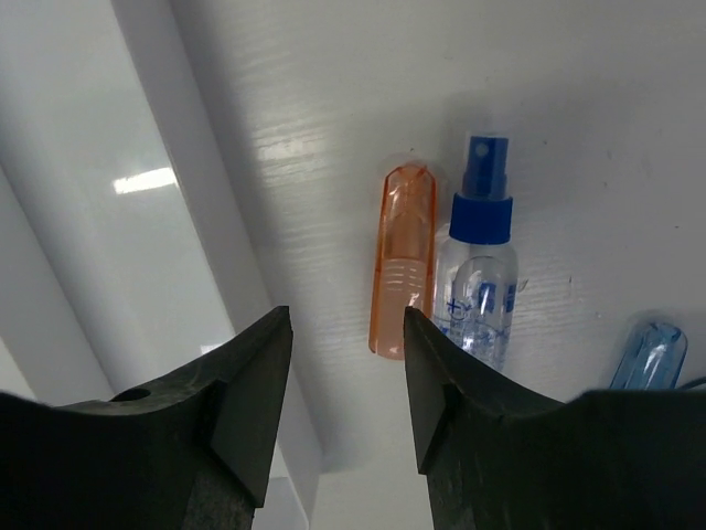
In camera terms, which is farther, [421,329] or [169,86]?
[169,86]

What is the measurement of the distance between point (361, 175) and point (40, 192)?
140 mm

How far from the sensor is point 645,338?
18.8 centimetres

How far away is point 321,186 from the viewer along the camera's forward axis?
0.180m

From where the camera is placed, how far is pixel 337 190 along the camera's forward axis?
7.09 inches

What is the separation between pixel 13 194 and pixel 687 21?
0.274 metres

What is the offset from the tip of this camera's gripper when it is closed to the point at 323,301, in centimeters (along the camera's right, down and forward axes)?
(-1.2, -0.1, 5.0)

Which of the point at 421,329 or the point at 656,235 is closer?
the point at 421,329

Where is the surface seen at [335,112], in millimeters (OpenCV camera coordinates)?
(-10, -58, 169)

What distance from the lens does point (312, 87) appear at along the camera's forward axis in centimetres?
16.6

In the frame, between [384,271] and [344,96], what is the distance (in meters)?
0.071

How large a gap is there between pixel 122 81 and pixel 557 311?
205mm

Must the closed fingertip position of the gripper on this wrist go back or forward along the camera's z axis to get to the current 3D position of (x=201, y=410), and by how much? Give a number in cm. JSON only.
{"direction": "back", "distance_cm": 7.9}

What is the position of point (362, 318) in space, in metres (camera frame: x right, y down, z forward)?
(0.000, 0.026, 0.201)

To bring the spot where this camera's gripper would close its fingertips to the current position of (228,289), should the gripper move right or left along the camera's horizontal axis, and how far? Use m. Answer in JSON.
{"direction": "left", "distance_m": 0.052}

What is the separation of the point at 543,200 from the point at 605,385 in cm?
9.8

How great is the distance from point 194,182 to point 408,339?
0.343 ft

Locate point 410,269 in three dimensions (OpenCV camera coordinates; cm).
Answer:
(2.0, 0.3, 17.9)

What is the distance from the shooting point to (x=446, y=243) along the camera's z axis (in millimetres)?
174

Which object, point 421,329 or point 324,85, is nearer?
point 421,329

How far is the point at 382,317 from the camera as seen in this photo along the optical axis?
19.0 cm

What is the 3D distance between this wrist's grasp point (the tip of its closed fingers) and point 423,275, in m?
0.046

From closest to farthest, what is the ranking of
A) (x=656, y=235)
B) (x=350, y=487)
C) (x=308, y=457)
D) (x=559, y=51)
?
(x=559, y=51) < (x=656, y=235) < (x=308, y=457) < (x=350, y=487)

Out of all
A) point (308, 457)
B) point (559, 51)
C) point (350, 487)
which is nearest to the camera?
point (559, 51)

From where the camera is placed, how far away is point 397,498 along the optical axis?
23.9cm

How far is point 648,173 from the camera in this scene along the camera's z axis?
169mm

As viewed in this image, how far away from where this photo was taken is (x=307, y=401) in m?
0.219
